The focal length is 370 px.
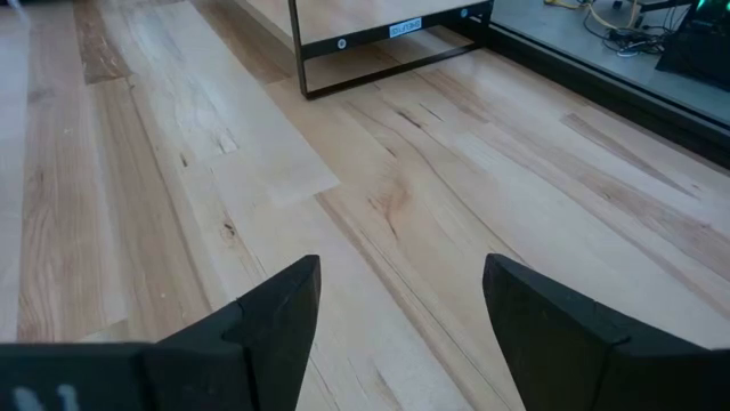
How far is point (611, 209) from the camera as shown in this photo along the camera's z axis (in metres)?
0.222

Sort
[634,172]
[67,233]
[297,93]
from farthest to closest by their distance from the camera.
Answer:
[297,93], [634,172], [67,233]

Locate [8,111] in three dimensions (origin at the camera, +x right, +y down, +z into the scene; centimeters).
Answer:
(-29.3, -7.8, 30.0)

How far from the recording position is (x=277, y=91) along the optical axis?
1.053ft

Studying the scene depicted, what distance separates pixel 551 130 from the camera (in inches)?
10.97

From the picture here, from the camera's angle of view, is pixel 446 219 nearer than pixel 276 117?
Yes

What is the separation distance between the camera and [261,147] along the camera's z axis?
266mm

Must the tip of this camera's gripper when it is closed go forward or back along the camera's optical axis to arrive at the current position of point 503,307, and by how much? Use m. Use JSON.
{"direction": "back", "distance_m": 0.017}

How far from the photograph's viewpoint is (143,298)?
0.181m

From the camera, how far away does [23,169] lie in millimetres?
250

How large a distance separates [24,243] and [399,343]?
214 mm

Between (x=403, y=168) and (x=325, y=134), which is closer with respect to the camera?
(x=403, y=168)

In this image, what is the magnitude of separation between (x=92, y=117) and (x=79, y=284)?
17.2cm

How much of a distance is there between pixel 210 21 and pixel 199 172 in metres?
0.280

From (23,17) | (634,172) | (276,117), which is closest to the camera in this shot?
(634,172)

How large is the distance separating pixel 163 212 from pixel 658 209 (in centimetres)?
29.8

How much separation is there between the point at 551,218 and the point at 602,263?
0.036 meters

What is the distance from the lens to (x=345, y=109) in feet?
0.986

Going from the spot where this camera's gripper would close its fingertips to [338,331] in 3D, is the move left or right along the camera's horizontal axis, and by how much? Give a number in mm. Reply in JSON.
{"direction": "left", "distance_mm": 24}

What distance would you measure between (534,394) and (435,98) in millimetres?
267

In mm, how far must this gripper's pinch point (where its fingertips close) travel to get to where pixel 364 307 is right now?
76

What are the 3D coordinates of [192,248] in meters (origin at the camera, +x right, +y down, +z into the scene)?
(-0.096, 0.023, 0.203)

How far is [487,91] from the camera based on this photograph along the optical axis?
320mm

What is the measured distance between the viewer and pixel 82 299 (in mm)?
180

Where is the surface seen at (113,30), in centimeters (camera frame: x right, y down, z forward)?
(-29.0, -20.1, 41.9)

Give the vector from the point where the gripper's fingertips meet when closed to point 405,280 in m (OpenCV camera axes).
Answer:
(0.009, 0.019, 0.079)

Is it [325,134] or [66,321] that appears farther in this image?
[325,134]
